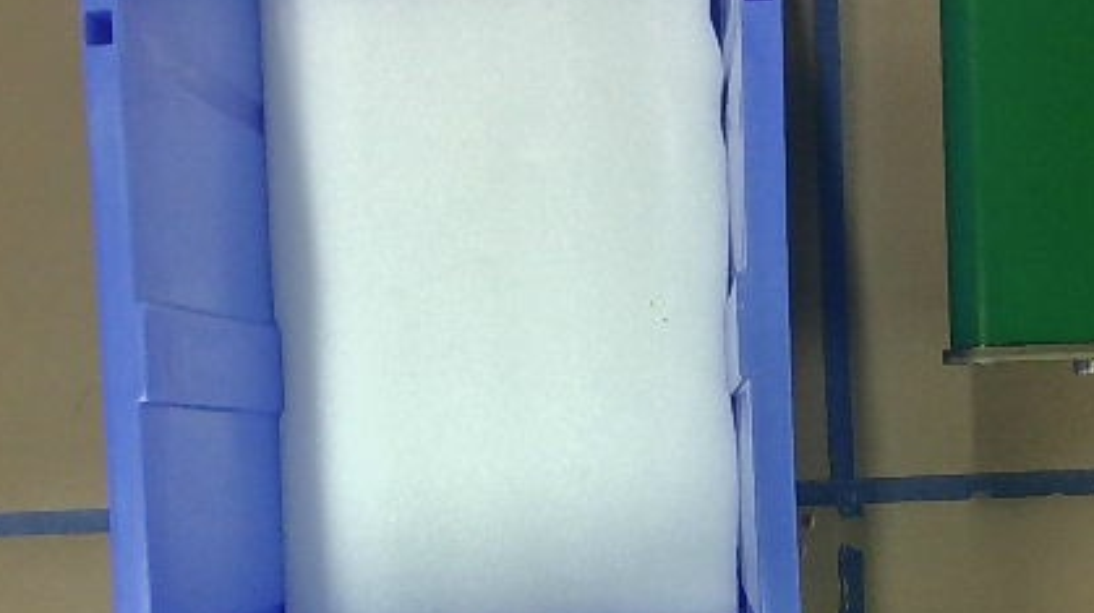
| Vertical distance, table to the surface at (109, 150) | 5 in |
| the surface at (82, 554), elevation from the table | 0 in |
